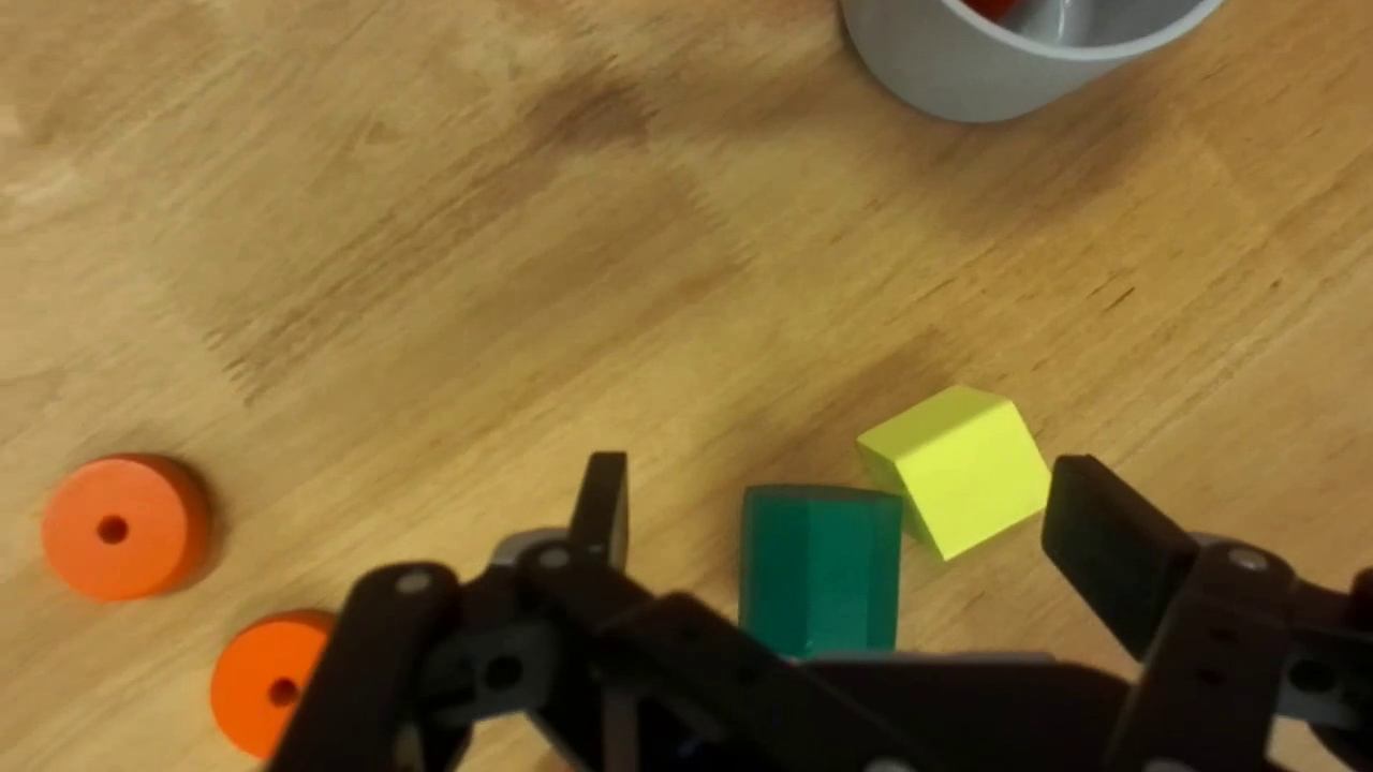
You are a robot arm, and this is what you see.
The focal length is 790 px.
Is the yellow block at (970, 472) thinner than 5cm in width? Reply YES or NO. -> YES
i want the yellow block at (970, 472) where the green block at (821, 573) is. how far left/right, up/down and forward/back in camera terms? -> Left 3.8cm, down 2.3cm, back 0.9cm
